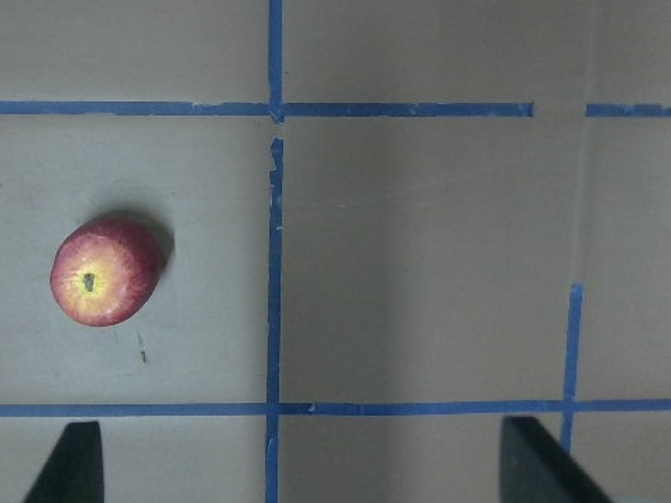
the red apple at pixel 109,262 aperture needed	82mm
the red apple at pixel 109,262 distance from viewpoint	443mm
